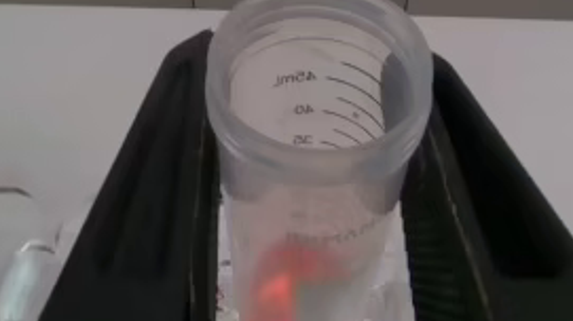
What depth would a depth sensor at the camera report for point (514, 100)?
335 millimeters
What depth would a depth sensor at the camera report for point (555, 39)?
361 millimeters
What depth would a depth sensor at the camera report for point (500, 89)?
340 millimeters
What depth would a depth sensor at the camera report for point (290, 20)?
110 millimeters
